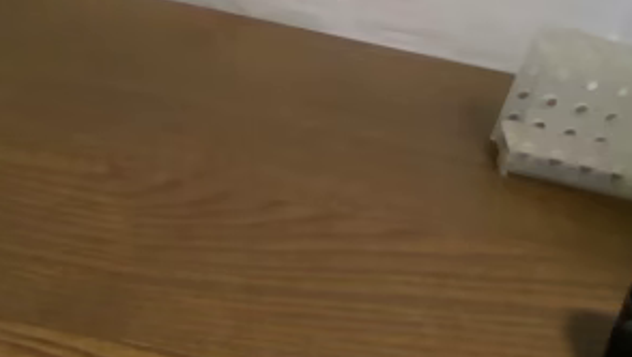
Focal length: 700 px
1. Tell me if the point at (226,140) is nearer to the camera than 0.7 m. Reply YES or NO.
YES
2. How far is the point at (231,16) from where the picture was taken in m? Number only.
0.615
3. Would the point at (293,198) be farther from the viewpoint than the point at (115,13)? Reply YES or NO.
NO
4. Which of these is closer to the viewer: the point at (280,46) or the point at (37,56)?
point at (37,56)
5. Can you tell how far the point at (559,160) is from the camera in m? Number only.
0.500
